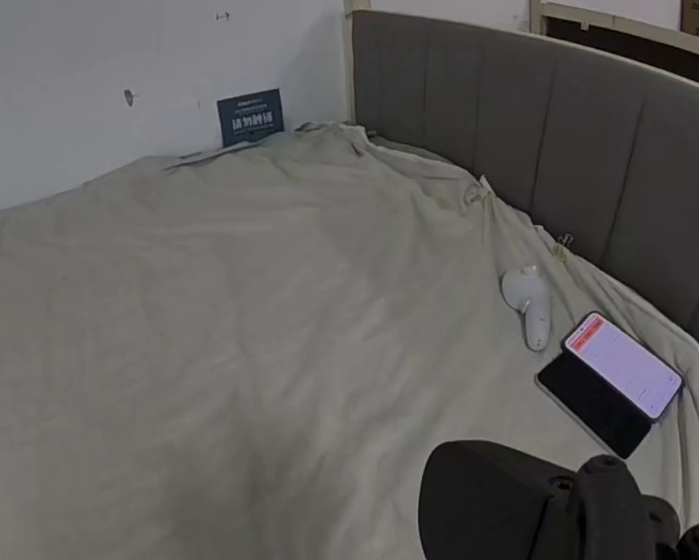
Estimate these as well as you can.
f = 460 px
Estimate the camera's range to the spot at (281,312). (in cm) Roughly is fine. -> 61 cm
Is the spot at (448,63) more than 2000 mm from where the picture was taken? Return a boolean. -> False
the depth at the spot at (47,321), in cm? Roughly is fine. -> 58 cm
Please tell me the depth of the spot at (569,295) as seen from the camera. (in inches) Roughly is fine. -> 25 in
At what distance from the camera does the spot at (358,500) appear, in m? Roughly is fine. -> 0.43 m
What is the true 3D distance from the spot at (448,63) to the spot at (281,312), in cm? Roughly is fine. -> 57 cm
